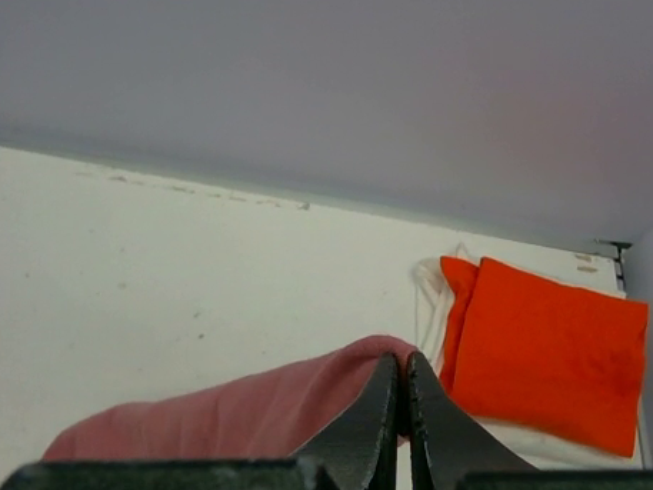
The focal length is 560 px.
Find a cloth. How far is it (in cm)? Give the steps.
Pixel: (546, 355)
Edges: (448, 327), (641, 380)
Size in pixels = sqrt((641 - 448)**2 + (380 - 327)**2) = 200 px
True size ~ 23.4 cm
Distance = focal length * true size / size in pixels = 560 * 23.4 / 200 = 65.5 cm
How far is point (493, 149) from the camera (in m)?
0.69
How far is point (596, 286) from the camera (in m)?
0.79
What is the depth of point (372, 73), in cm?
59.4
